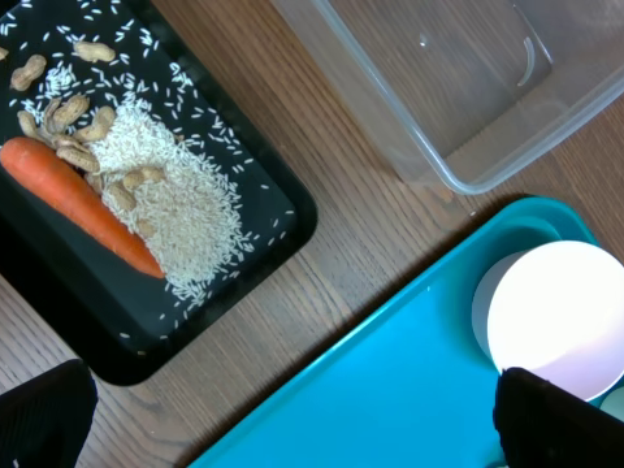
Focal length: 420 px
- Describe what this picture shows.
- A wooden surface holds a black tray with rice, peanuts and a carrot, a clear plastic container, and a blue tray with a round white container on it, with dark gripper fingers at the bottom edge.
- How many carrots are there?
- One
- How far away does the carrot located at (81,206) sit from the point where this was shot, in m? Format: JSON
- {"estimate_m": 0.28}
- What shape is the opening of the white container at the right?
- Round
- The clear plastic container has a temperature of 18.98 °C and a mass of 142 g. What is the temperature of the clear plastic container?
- The clear plastic container's temperature is 18.98 °C.
